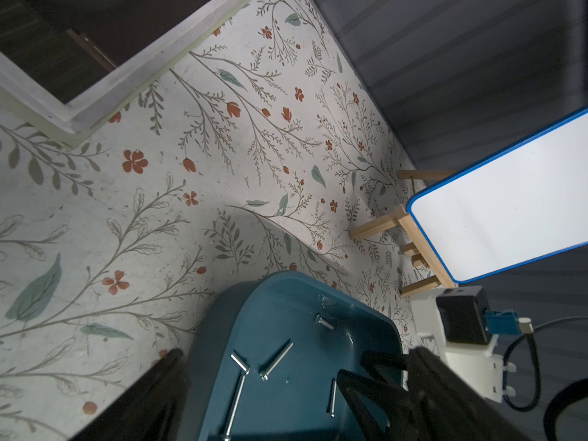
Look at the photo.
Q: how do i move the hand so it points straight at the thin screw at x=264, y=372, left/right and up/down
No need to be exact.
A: Left 3 cm, then down 13 cm
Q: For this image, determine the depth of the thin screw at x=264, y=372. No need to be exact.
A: 23 cm
